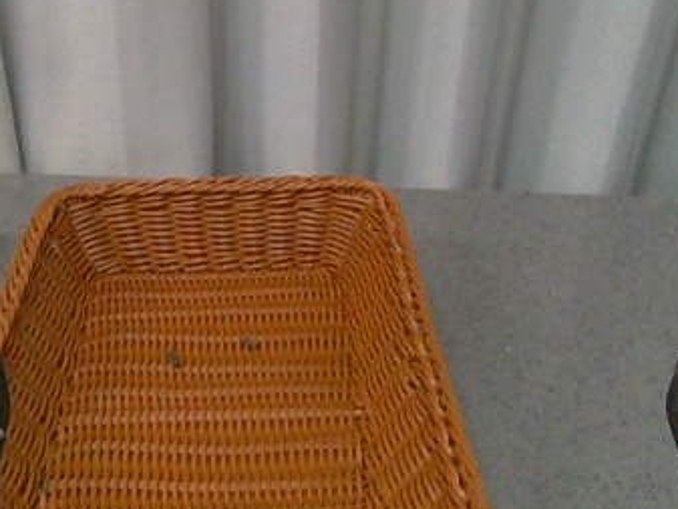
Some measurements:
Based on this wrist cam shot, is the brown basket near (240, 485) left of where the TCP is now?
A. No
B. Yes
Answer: B.
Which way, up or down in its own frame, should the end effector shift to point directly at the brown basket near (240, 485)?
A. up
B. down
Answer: B.
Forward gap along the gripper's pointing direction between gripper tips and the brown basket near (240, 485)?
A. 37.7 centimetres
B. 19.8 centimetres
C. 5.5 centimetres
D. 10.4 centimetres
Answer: B.
